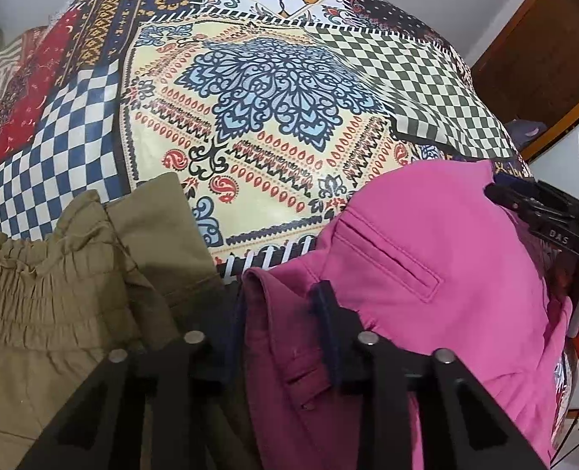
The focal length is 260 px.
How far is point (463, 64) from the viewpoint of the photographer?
1.009 ft

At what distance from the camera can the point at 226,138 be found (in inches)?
5.32

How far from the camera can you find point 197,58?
14.2cm

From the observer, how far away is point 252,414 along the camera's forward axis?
0.091 m

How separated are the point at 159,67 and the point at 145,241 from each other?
0.407 ft

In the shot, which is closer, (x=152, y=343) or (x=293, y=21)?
(x=152, y=343)

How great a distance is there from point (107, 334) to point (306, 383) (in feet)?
0.272

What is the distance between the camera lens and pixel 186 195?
13.0 cm

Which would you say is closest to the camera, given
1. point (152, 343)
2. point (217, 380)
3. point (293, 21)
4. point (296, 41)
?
point (217, 380)

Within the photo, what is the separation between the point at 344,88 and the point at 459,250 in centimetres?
12.5

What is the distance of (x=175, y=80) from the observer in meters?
0.137

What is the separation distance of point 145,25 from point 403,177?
0.258 m

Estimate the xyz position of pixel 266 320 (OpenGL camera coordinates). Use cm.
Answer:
(-1.0, -3.8, -11.0)

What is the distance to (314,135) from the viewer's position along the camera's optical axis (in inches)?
5.30

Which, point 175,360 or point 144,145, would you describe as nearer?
point 175,360

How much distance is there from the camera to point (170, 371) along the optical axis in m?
0.061

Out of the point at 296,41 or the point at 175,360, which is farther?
the point at 296,41

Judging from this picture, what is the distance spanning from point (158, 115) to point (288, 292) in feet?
0.425

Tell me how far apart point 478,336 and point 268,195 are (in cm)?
14.5

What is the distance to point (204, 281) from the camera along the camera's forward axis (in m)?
0.116

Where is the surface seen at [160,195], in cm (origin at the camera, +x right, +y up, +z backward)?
(-6.7, 2.0, -12.2)

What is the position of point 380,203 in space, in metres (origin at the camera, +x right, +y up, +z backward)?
(0.048, 0.016, -0.130)

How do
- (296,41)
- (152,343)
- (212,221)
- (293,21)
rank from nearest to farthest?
(152,343)
(212,221)
(296,41)
(293,21)
